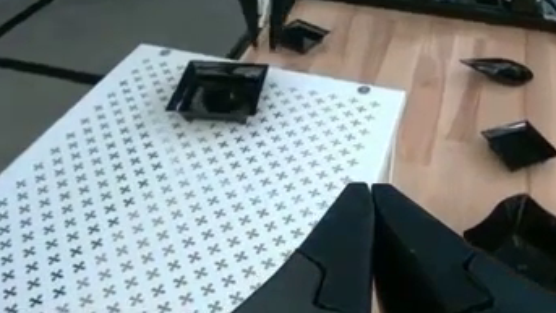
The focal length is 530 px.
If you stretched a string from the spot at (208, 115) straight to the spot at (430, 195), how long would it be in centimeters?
25.8
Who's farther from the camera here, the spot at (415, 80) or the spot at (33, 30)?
spot at (33, 30)
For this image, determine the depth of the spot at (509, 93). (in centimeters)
63.0
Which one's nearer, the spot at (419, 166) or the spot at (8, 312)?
spot at (8, 312)
